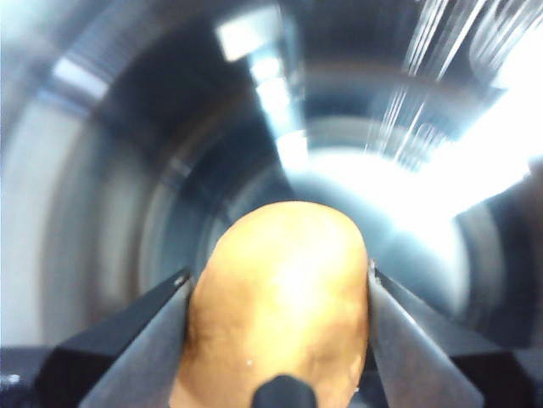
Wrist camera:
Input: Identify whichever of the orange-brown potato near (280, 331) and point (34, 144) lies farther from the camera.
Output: Point (34, 144).
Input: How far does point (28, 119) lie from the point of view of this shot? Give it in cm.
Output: 13.1 centimetres.
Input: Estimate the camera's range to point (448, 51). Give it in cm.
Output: 16.4 centimetres.
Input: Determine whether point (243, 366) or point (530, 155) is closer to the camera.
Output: Point (243, 366).
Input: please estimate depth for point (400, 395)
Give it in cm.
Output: 10.5 centimetres.
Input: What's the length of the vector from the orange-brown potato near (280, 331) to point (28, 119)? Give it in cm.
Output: 11.1 centimetres.
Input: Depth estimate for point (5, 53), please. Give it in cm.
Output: 11.9 centimetres.
